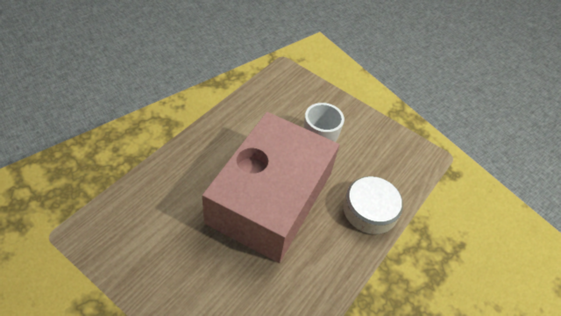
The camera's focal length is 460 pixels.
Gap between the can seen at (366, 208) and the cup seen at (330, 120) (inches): 3.0
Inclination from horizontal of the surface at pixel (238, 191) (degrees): 0
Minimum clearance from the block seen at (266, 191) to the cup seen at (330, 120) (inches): 0.7
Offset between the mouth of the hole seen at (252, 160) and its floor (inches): 1.0
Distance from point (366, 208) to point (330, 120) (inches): 6.9
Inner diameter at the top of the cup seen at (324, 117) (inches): 2.1
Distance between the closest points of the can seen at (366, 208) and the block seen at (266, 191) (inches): 1.5
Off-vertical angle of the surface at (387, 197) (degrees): 90
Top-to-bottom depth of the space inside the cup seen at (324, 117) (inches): 2.3
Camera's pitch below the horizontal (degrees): 52
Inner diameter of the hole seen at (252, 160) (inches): 1.8
